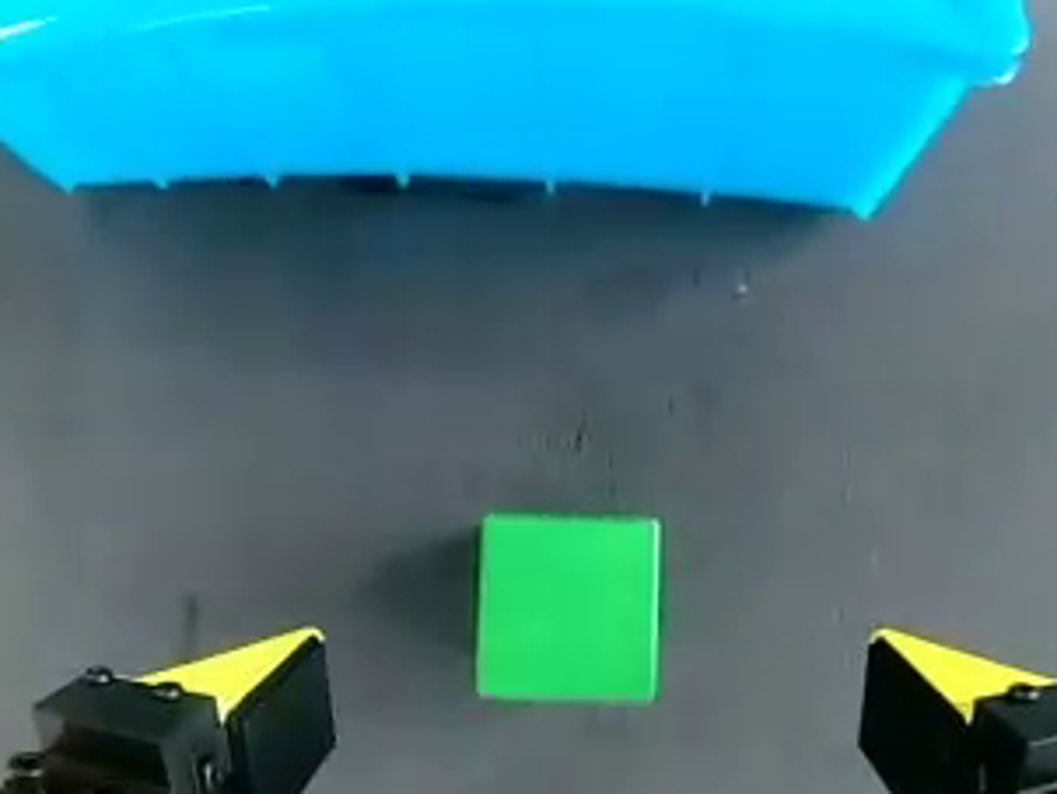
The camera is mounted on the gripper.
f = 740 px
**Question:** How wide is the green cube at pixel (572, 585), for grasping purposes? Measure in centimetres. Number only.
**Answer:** 2.9

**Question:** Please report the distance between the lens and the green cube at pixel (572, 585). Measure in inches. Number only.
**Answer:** 4.6

